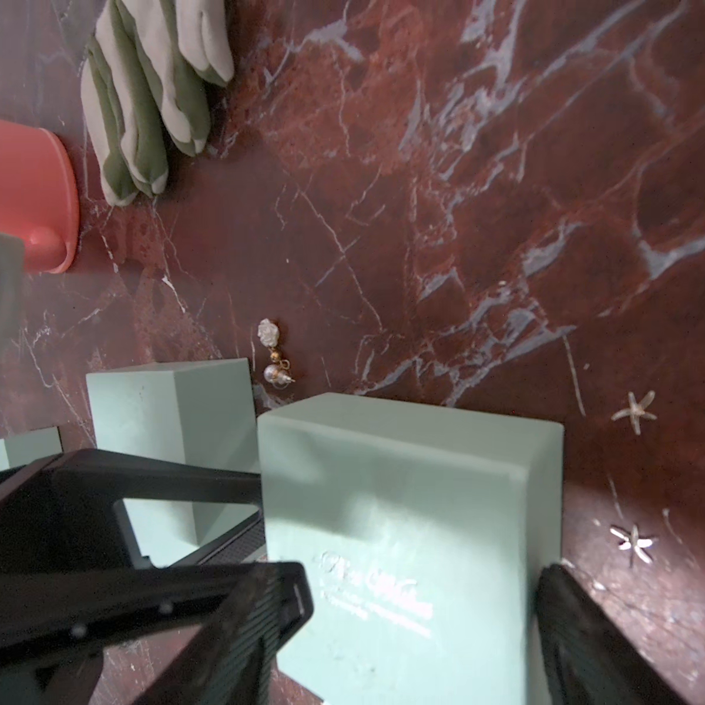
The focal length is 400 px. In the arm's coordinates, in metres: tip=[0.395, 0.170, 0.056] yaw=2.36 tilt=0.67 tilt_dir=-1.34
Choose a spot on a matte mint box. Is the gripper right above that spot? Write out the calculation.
Matte mint box: pixel (400, 487)
Spot straight below the gripper: (424, 561)
Offset right in the image ≈ -0.007 m
Offset up in the image ≈ 0.017 m
Image right, in the arm's axes = (cos(yaw), sin(yaw)) = (cos(2.36), sin(2.36)) = (-0.710, 0.704)
Image up, in the arm's axes = (-sin(yaw), cos(yaw)) = (-0.704, -0.710)
Move = offset right * image right + offset up * image up = -0.007 * (-0.710, 0.704) + 0.017 * (-0.704, -0.710) = (-0.007, -0.017) m
Target = tip + move = (0.395, 0.170) + (-0.007, -0.017) = (0.388, 0.153) m
Length of the move = sqrt((-0.007)^2 + (-0.017)^2) = 0.018 m
Lined up (within 0.02 m)? 0.018 < 0.02, so yes
